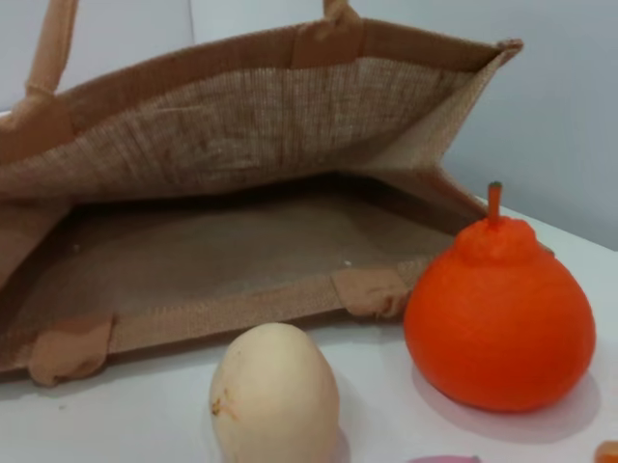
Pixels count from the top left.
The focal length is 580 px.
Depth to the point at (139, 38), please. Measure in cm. Close to 84.8cm.
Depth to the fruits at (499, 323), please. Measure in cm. Its depth is about 24.2cm.
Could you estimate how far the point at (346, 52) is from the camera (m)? 0.337m or so.
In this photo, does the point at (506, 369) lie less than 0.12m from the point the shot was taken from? nope
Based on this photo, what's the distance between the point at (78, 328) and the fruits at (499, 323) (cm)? roughly 22.2cm
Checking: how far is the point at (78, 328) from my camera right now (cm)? Around 32.4cm.
